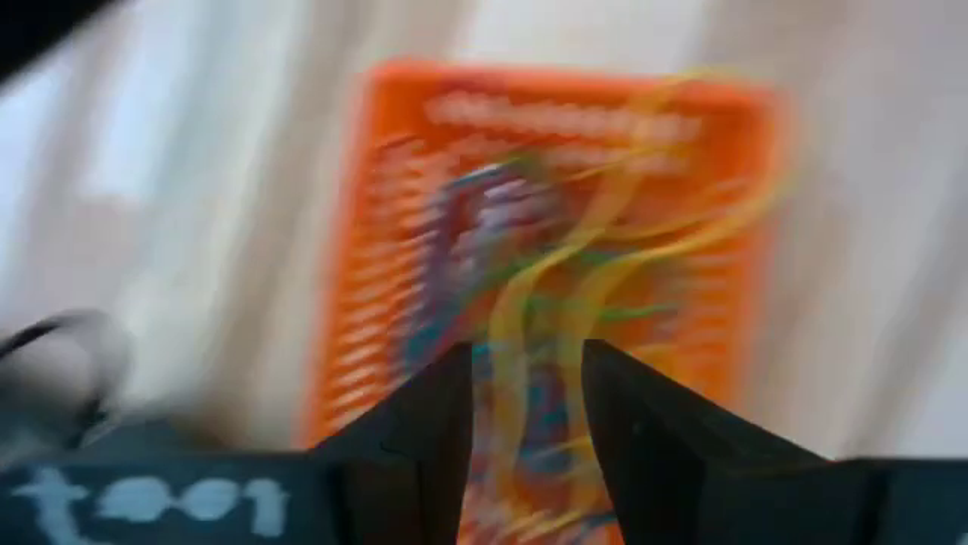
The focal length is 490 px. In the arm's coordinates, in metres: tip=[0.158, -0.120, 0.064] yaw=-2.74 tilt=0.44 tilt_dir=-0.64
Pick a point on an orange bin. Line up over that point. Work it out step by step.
Orange bin: pixel (448, 115)
Going straight down, the gripper lands at: (559, 336)
Error right in the picture ~ -0.034 m
Error up in the picture ~ 0.074 m
Picture right, in the arm's axes = (cos(yaw), sin(yaw)) = (cos(-2.74), sin(-2.74)) = (-0.920, -0.391)
Picture up, in the arm's axes = (-sin(yaw), cos(yaw)) = (0.391, -0.920)
Move = error right * picture right + error up * picture up = -0.034 * (-0.920, -0.391) + 0.074 * (0.391, -0.920) = (0.060, -0.055) m
New position = tip + move = (0.158, -0.120) + (0.060, -0.055) = (0.218, -0.175) m
Distance to move = sqrt(0.060**2 + (-0.055)**2) = 0.081 m
Lined up already (within 0.02 m)? 0.081 >= 0.02, so no
